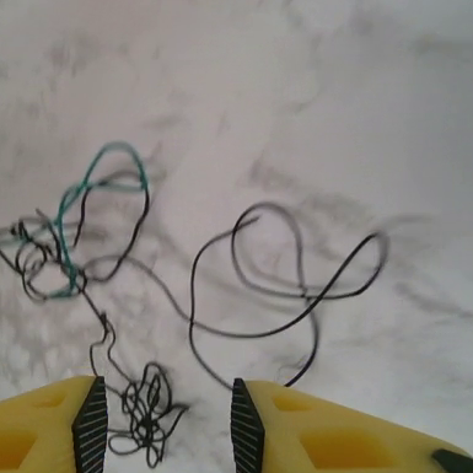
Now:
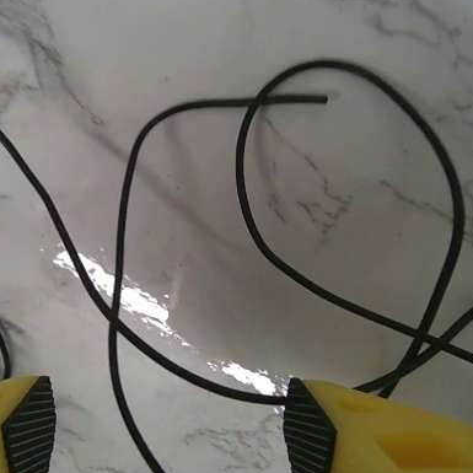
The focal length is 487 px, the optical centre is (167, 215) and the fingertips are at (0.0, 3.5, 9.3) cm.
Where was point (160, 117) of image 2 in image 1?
[205, 246]
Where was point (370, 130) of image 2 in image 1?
[275, 225]
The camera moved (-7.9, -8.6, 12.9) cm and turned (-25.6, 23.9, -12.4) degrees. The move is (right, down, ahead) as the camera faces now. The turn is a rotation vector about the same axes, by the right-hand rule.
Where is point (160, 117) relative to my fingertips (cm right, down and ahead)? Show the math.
Match in image 1: (205, 246)
Lens distortion: small
With the camera's turn undone = (205, 246) rotated by (25.6, -23.9, 12.4) degrees = (6, -4)
Parallax in x = 6 − 160 = -154 px
Pixels from centre = 6 − 167 = -161 px
Depth = (focal length × move right − pixels from centre × move ahead) ÷ parallax = (487 × (-7.9) − (-161) × 12.9) ÷ (-154) = (-3847.3 − (-2076.9)) ÷ (-154) = -1770.4 ÷ (-154) = 11.5 cm
Right of the camera = (x − centre x) × depth ÷ focal length = (160 − 167) × 11.5 ÷ 487 = -0.2 cm
Down from the camera = (y − centre y) × depth ÷ focal length = (117 − 215) × 11.5 ÷ 487 = -2.3 cm
From the fingertips = (right, down, depth) − fingertips = (-0.2, -2.3, 11.5) − (0.0, 3.5, 9.3) = (-0.2, -5.8, 2.2) cm
Is that point where the fingertips would close? no
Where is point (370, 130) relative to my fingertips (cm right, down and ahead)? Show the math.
Match in image 1: (275, 225)
Lens distortion: small
With the camera's turn undone = (275, 225) rotated by (25.6, -23.9, 12.4) degrees = (88, -5)
Parallax in x = 88 − 370 = -282 px
Pixels from centre = 88 − 167 = -79 px
Depth = (focal length × move right − pixels from centre × move ahead) ÷ parallax = (487 × (-7.9) − (-79) × 12.9) ÷ (-282) = (-3847.3 − (-1019.1)) ÷ (-282) = -2828.2 ÷ (-282) = 10.0 cm
Right of the camera = (x − centre x) × depth ÷ focal length = (370 − 167) × 10.0 ÷ 487 = 4.2 cm
Down from the camera = (y − centre y) × depth ÷ focal length = (130 − 215) × 10.0 ÷ 487 = -1.7 cm
From the fingertips = (right, down, depth) − fingertips = (4.2, -1.7, 10.0) − (0.0, 3.5, 9.3) = (4.2, -5.2, 0.7) cm
Is that point where the fingertips would close? no
